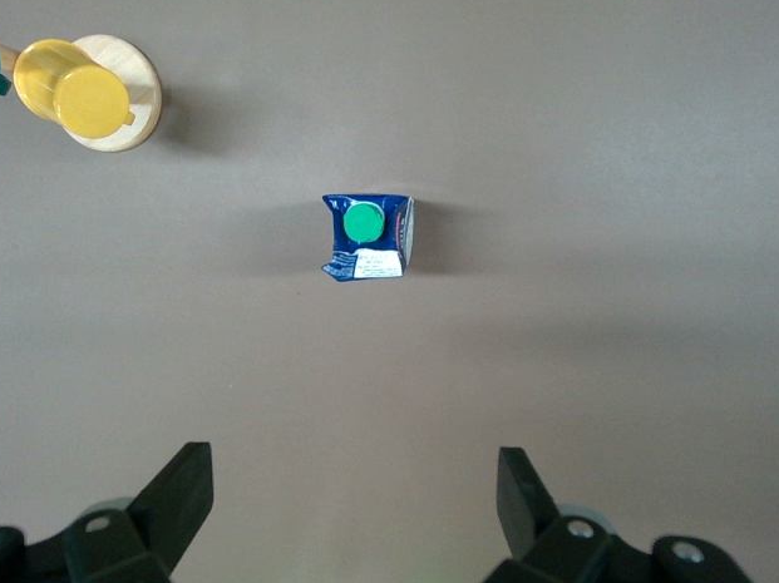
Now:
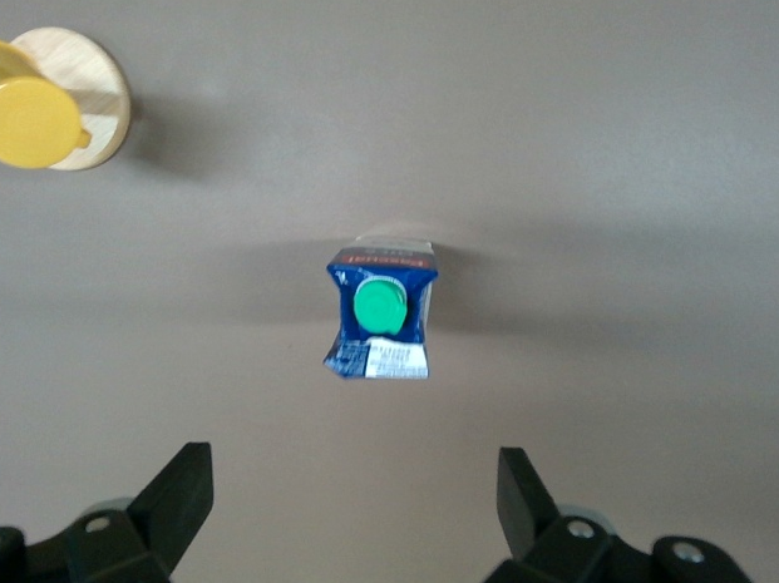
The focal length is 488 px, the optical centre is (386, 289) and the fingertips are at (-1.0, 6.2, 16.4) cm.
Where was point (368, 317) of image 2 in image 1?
[354, 230]
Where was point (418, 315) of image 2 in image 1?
[393, 230]
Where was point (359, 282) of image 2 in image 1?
[347, 207]
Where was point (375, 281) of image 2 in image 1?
[359, 204]
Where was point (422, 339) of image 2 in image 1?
[397, 248]
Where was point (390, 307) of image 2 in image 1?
[371, 222]
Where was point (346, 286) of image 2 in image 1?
[338, 210]
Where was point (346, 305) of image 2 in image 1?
[338, 223]
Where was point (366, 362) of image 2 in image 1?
[355, 267]
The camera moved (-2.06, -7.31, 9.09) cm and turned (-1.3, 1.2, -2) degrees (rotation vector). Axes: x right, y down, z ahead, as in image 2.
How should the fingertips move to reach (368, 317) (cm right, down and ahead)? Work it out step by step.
Match in image 1: (354, 230)
Lens distortion: small
Corrected for the turn = (354, 230) rotated by (1.3, -1.2, 2) degrees = (346, 217)
Parallax in y = 217 - 317 = -100 px
Pixels from centre = 217 - 289 = -72 px
Depth = (focal length × move down - pixels from centre × move ahead) / parallax = (488 × (-7.31) - (-72) × 9.09) / (-100) = (-3567.28 - (-654.48)) / (-100) = -2912.8 / (-100) = 29.1 cm
Right of the camera = (x - centre x) × depth / focal length = (368 - 386) × 29.1 / 488 = -1.1 cm
Down from the camera = (y - centre y) × depth / focal length = (317 - 289) × 29.1 / 488 = 1.7 cm
From the fingertips = (right, down, depth) - fingertips = (-1.1, 1.7, 29.1) - (-1.0, 6.2, 16.4) = (-0.1, -4.5, 12.7) cm
Between the fingers? no
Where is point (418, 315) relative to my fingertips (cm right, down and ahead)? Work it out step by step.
Match in image 1: (393, 230)
Lens distortion: small
Corrected for the turn = (393, 230) rotated by (1.3, -1.2, 2) degrees = (385, 219)
Parallax in y = 219 - 315 = -96 px
Pixels from centre = 219 - 289 = -70 px
Depth = (focal length × move down - pixels from centre × move ahead) / parallax = (488 × (-7.31) - (-70) × 9.09) / (-96) = (-3567.28 - (-636.3)) / (-96) = -2930.98 / (-96) = 30.5 cm
Right of the camera = (x - centre x) × depth / focal length = (418 - 386) × 30.5 / 488 = 2.0 cm
Down from the camera = (y - centre y) × depth / focal length = (315 - 289) × 30.5 / 488 = 1.6 cm
From the fingertips = (right, down, depth) - fingertips = (2.0, 1.6, 30.5) - (-1.0, 6.2, 16.4) = (3.0, -4.6, 14.1) cm
Between the fingers? no
